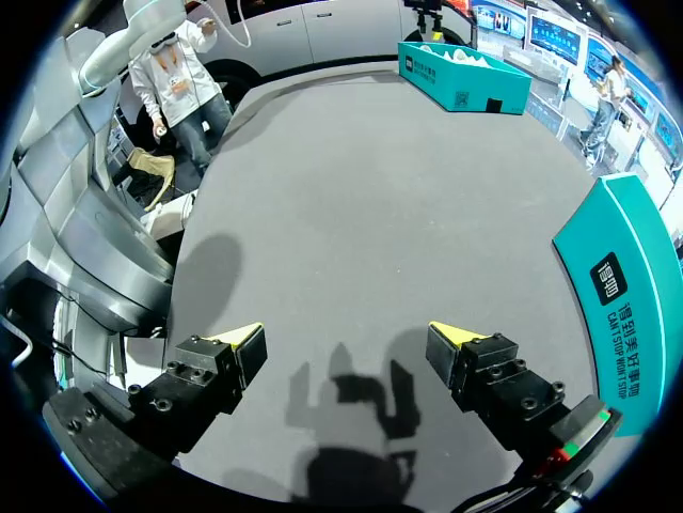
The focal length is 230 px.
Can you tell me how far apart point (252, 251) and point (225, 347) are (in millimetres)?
251

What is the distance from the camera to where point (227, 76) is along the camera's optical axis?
170.0 centimetres

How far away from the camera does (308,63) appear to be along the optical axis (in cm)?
189.0

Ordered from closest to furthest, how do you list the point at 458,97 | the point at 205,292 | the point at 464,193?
the point at 205,292
the point at 464,193
the point at 458,97

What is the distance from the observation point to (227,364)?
0.07 m

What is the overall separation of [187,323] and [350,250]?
0.26 metres

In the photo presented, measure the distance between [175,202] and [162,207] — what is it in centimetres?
9.8

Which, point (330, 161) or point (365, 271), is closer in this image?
point (365, 271)

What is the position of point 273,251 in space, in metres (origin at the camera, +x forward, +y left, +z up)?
(0.303, 0.097, -0.006)

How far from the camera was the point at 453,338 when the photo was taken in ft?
0.29

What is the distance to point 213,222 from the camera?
356 millimetres

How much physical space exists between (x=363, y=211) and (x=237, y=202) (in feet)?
0.75

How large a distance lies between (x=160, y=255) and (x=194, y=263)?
0.42 meters

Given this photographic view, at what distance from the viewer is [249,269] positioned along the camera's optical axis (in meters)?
0.29

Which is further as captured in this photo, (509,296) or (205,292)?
(205,292)

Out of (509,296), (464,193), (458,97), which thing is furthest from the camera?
(458,97)

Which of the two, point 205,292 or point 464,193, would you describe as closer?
point 205,292

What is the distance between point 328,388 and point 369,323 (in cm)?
8.5

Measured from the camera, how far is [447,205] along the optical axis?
0.991ft

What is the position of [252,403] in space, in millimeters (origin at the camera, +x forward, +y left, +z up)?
(198, 104, -179)

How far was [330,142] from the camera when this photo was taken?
0.42m

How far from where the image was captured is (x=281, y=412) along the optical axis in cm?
19.2

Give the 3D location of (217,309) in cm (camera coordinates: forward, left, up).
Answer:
(26.7, 17.3, -8.5)
